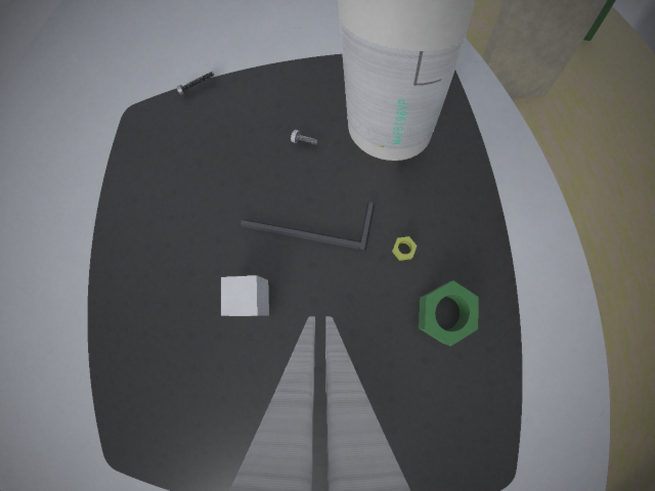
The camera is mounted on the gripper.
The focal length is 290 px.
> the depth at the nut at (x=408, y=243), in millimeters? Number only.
175
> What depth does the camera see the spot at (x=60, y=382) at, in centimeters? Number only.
17.9
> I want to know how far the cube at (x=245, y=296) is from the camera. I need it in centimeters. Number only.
15.8
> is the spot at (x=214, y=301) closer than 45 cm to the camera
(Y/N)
Y
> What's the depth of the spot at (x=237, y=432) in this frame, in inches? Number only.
6.3
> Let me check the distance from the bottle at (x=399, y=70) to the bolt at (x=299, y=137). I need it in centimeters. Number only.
10.1
